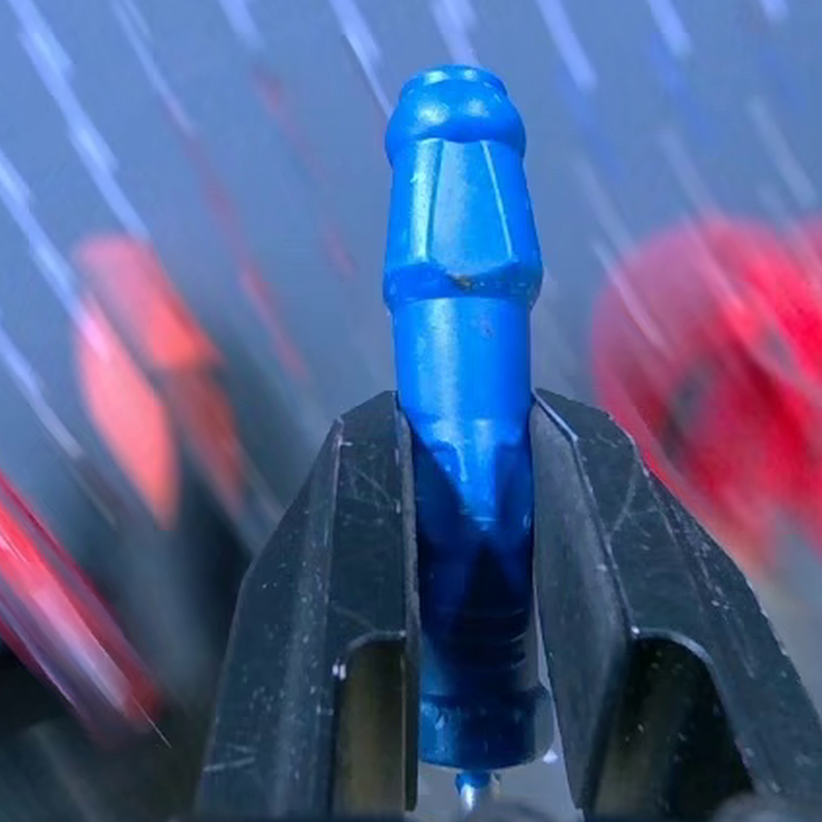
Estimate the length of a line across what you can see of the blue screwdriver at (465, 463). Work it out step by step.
Physical size ≈ 8.9 cm
Edges: (459, 66), (470, 770)
Size in the image = √((470 - 459)² + (770 - 66)²) = 704 px
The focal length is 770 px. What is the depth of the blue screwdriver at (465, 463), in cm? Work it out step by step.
Depth = focal length × physical size / size in the image = 770 × 8.9 / 704 = 9.7 cm
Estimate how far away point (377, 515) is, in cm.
7.0
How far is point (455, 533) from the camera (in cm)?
8.9
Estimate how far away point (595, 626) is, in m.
0.07
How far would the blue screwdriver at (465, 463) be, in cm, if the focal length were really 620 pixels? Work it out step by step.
Depth = focal length × physical size / size in the image = 620 × 8.9 / 704 = 7.8 cm
